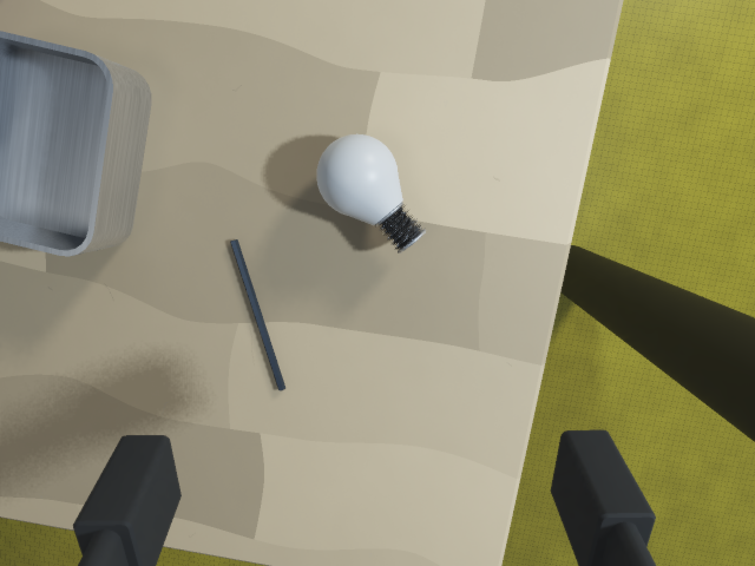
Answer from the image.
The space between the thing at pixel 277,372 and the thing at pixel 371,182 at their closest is 1.7 in.
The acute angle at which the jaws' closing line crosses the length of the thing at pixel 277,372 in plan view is 74 deg.
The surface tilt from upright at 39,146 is 90 deg.
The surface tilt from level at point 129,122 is 90 deg.
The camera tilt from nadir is 11 deg.
